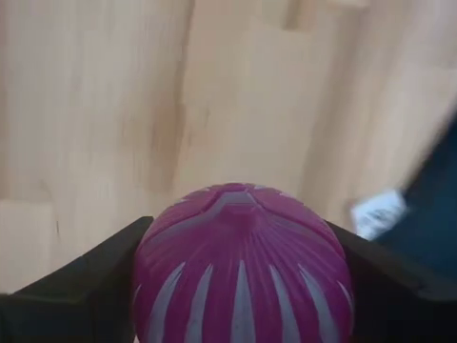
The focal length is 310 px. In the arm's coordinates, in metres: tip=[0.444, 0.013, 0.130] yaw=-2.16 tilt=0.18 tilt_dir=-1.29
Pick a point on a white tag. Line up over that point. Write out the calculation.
White tag: pixel (377, 213)
Spot straight below the gripper: (232, 226)
Error right in the image ≈ 0.163 m
Error up in the image ≈ -0.053 m, ignoring height (the point only appears above the landing spot because of the viewpoint)
Image right, in the arm's axes = (cos(yaw), sin(yaw)) = (cos(-2.16), sin(-2.16)) = (-0.556, -0.831)
Image up, in the arm's axes = (-sin(yaw), cos(yaw)) = (0.831, -0.556)
Move = error right · image right + error up · image up = 0.163 · (-0.556, -0.831) + (-0.053) · (0.831, -0.556) = (-0.135, -0.106) m
New position = tip + move = (0.444, 0.013) + (-0.135, -0.106) = (0.309, -0.093) m
Length of the move = √((-0.135)² + (-0.106)²) = 0.172 m
Lined up already (within 0.02 m)? 0.172 ≥ 0.02, so no
